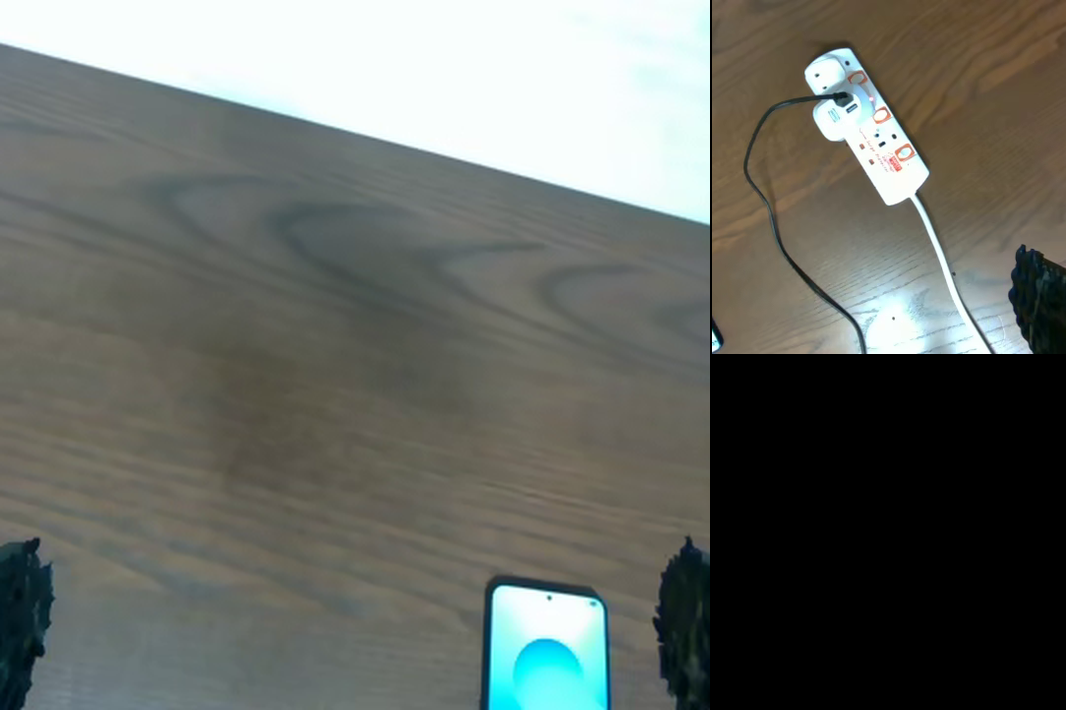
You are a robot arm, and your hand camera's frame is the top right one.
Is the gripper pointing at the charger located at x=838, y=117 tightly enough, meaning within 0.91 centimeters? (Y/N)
N
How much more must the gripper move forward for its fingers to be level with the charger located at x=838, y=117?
About 28.6 centimeters
